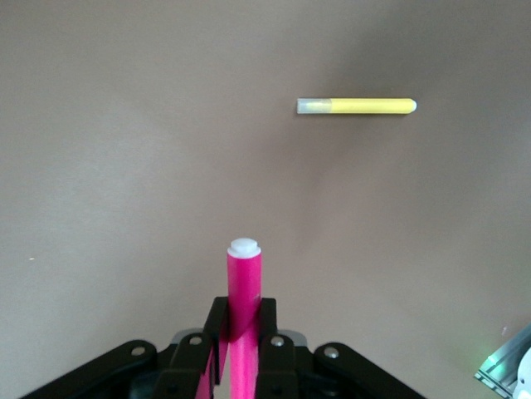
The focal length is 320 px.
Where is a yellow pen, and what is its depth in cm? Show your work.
Location: (357, 106)
Edges: (296, 106), (416, 106)
Apparent size = 416 - 296 = 120 px
True size ≈ 13.9 cm
Depth = focal length * true size / apparent size = 320 * 13.9 / 120 = 37.1 cm
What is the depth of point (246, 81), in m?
0.336
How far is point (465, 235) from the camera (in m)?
0.431
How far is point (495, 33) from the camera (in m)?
0.352
